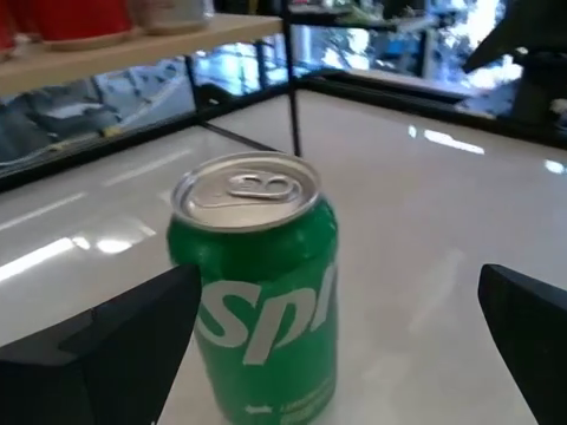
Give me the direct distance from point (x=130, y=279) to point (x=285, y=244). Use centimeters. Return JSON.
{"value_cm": 20.7}
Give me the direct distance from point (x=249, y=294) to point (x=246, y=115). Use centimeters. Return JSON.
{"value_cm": 48.3}
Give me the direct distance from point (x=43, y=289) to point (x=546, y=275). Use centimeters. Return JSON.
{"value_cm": 36.3}
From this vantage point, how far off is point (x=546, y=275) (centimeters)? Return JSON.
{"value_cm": 25.8}
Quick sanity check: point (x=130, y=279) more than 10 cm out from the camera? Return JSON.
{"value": true}
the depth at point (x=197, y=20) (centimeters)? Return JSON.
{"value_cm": 31.0}
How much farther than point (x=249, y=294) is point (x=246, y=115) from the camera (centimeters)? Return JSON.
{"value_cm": 44.9}
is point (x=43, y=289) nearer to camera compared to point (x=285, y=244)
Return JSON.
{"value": false}
